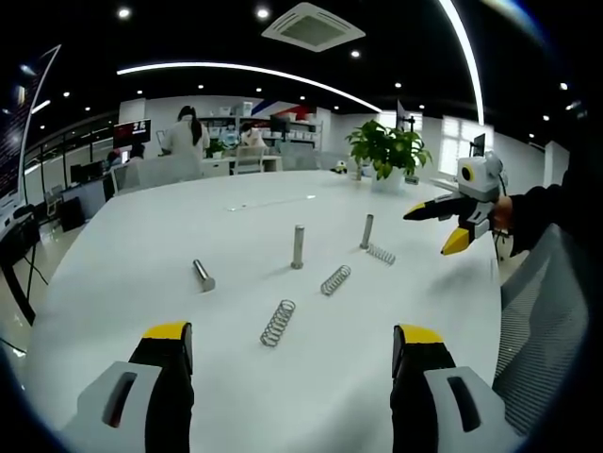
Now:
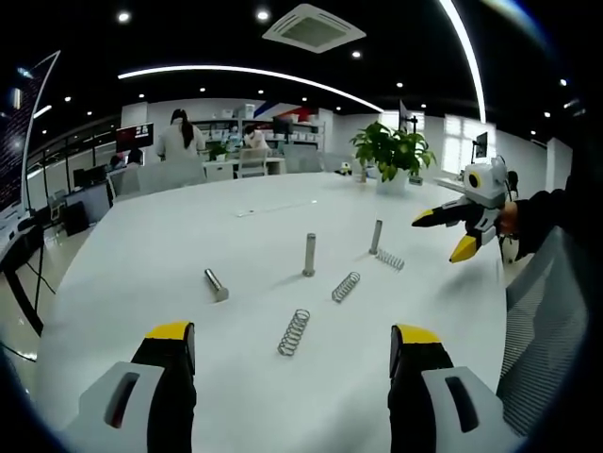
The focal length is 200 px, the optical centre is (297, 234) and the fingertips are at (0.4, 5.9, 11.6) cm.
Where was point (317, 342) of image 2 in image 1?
[302, 333]
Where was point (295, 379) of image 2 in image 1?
[278, 371]
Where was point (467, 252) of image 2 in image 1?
[460, 244]
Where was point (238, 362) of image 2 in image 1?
[225, 353]
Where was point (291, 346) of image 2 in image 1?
[274, 337]
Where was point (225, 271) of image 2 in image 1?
[214, 264]
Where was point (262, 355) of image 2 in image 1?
[247, 346]
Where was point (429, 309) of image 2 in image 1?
[421, 303]
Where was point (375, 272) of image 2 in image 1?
[366, 266]
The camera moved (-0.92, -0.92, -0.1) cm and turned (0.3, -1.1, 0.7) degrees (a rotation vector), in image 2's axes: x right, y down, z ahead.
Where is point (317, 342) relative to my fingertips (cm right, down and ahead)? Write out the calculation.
Match in image 1: (302, 333)
Lens distortion: too large to triangulate
Depth ≈ 16.9 cm
Right of the camera ≈ 1.8 cm
Down from the camera ≈ 10.1 cm
From the fingertips = (right, down, depth) − fingertips = (1.8, 10.1, 16.9) − (0.4, 5.9, 11.6) = (1.4, 4.2, 5.3) cm
Between the fingers? no
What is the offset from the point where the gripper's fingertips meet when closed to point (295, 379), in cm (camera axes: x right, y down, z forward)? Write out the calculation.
Match in image 1: (278, 371)
Lens distortion: too large to triangulate
Depth ≈ 13.1 cm
Right of the camera ≈ -0.2 cm
Down from the camera ≈ 11.7 cm
From the fingertips = (right, down, depth) − fingertips = (-0.2, 11.7, 13.1) − (0.4, 5.9, 11.6) = (-0.6, 5.8, 1.5) cm
Between the fingers? no
